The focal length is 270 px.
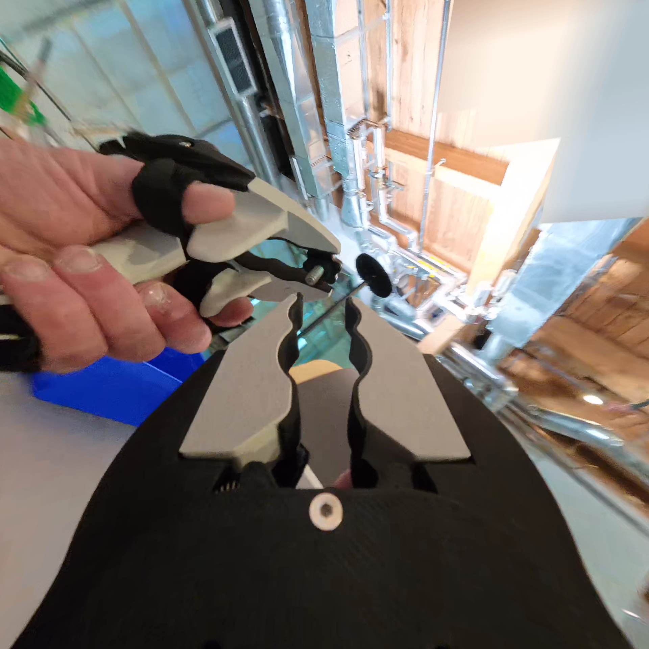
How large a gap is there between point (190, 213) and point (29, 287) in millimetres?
63

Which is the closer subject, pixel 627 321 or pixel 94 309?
pixel 94 309

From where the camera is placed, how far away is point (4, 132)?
44.41 inches

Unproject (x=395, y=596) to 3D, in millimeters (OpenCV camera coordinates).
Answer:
(11, 40, 40)

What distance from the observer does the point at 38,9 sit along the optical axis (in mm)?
2861

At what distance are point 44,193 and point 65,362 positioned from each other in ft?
0.22

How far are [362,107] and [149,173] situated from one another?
3.32 m

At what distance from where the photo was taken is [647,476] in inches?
90.15

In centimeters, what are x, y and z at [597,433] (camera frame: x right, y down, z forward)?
(251.1, 100.1, 250.8)

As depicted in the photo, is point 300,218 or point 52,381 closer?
point 300,218

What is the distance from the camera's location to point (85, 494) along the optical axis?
28.0cm

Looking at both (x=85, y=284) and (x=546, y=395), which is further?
(x=546, y=395)

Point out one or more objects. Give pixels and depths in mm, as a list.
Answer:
- knob (325,268): 154 mm

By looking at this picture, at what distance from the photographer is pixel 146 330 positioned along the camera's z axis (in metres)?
0.13

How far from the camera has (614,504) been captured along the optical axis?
129.98 inches

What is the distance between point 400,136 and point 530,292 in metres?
2.13

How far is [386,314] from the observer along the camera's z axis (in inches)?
161.44

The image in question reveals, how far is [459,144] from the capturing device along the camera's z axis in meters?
2.56
